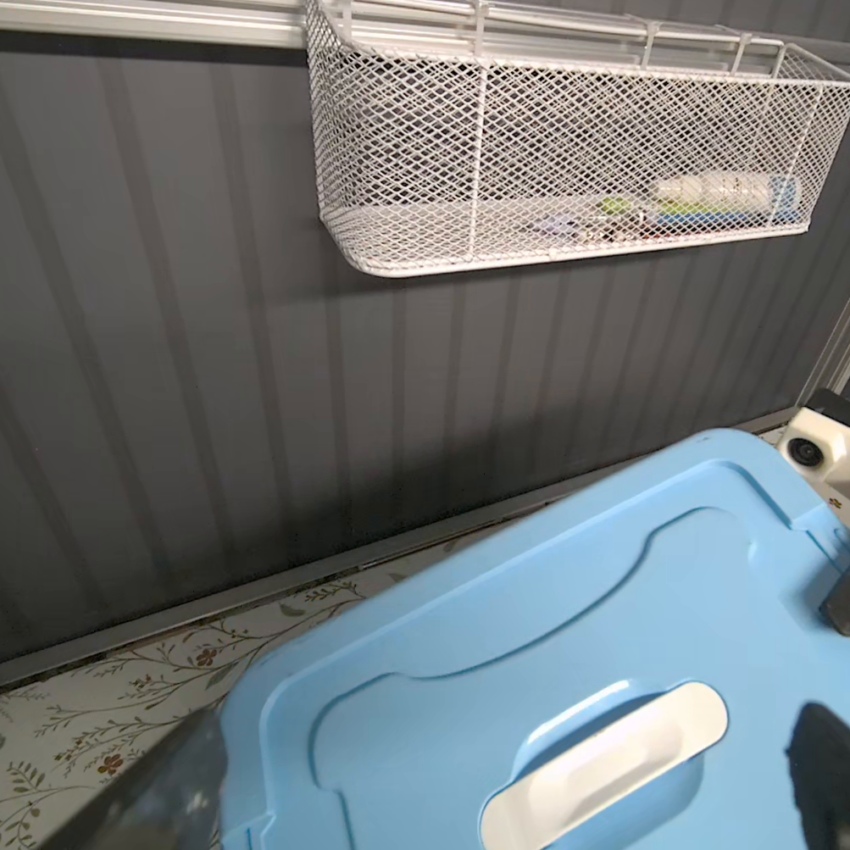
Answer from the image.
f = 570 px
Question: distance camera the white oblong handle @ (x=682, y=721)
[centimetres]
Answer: 25.2 cm.

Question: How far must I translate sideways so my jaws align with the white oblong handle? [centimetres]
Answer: Right: 8.1 cm.

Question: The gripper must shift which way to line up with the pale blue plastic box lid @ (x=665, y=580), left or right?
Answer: Right.

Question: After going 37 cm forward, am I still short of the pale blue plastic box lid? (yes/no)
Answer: No.

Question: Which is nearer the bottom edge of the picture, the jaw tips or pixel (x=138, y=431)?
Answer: The jaw tips.

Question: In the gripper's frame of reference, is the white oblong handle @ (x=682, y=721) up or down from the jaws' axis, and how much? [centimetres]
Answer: Down: 13.9 cm.

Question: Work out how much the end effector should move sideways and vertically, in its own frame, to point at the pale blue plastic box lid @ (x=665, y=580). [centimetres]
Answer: Right: 8.4 cm / down: 11.2 cm.

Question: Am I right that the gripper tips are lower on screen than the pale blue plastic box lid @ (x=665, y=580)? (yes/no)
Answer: Yes.

